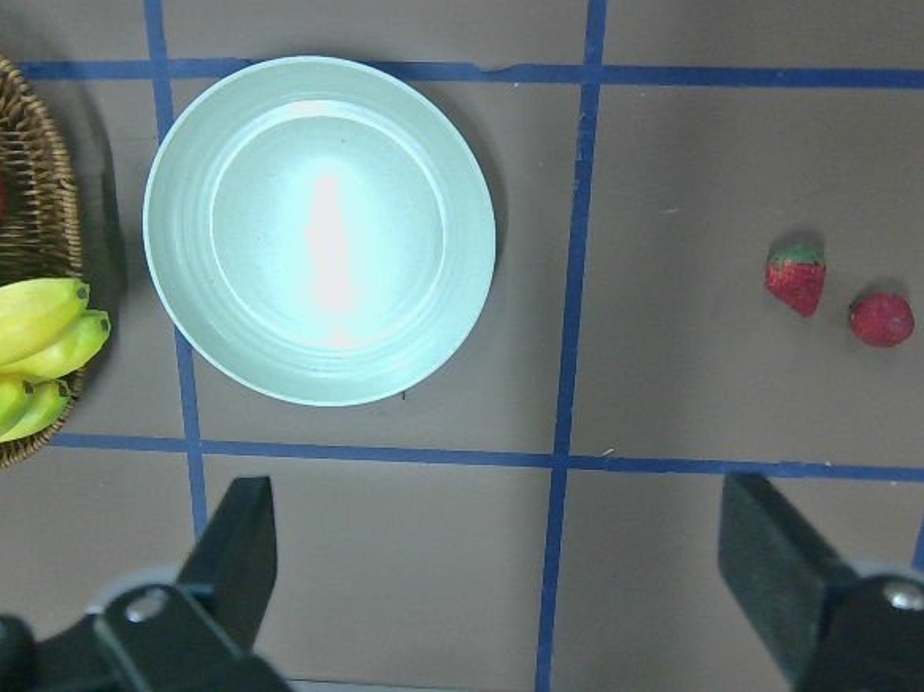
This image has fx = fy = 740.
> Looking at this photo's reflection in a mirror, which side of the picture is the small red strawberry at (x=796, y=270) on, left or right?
Left
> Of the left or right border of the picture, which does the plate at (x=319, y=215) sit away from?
Right
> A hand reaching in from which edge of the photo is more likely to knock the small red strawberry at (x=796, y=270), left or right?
Right
